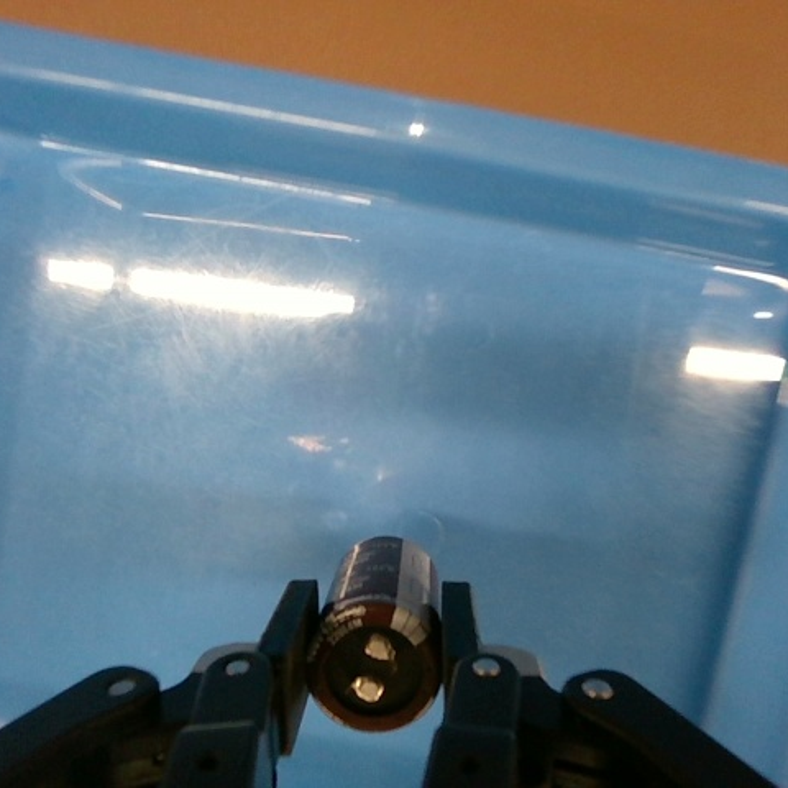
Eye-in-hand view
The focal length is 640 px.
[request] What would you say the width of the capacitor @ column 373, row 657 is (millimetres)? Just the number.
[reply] 26
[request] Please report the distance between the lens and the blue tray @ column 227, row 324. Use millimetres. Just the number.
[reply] 209
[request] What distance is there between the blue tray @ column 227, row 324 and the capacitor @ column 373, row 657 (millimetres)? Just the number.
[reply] 122
